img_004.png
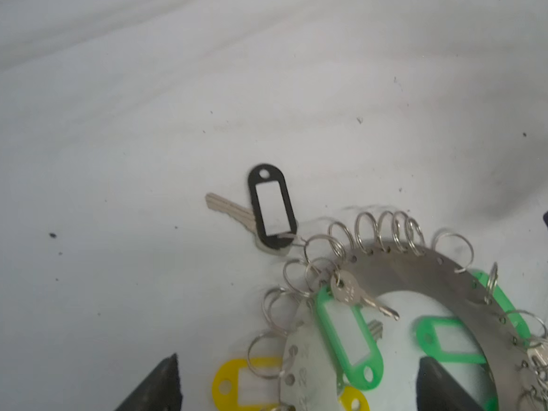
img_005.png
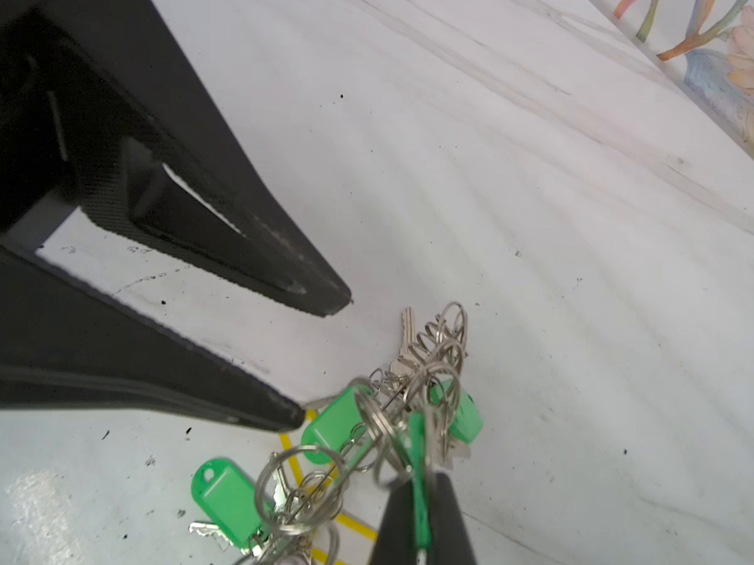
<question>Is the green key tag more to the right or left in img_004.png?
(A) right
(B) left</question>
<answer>(A) right</answer>
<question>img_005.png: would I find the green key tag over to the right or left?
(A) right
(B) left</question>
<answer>(B) left</answer>
